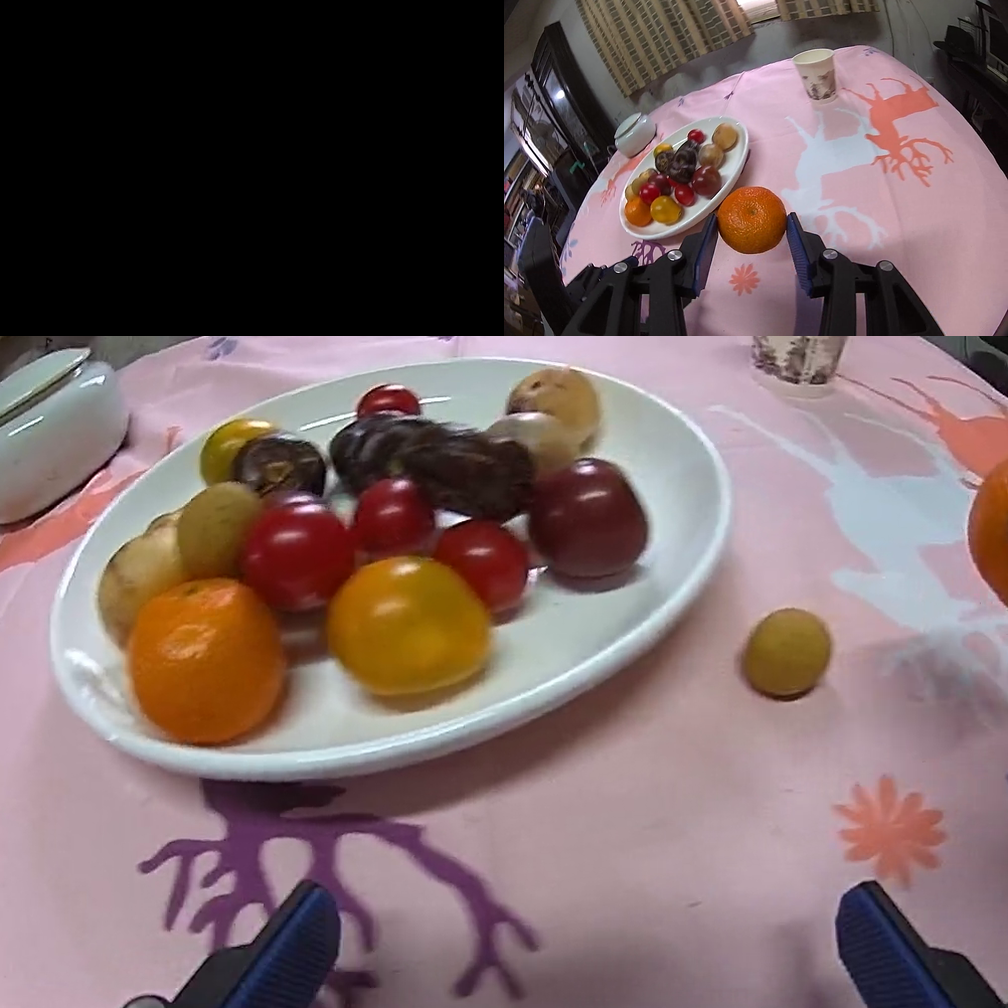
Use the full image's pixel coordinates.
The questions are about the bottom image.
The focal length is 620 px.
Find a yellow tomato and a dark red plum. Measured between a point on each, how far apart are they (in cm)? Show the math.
Yellow tomato: at (408, 622), depth ~ 14.8 cm
Dark red plum: at (589, 515), depth ~ 17.8 cm
Offset in the image plane ~ 5.7 cm
Depth offset = 17.8 - 14.8 = 3.0 cm
Straight-line distance = sqrt(offset in the image plane**2 + depth offset**2) = sqrt(5.7**2 + 3.0**2) = 6.4 cm
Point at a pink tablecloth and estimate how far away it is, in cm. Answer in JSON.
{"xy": [637, 796], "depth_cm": 15.9}
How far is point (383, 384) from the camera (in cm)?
28.0
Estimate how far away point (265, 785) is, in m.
0.156
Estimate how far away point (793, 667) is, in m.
0.169
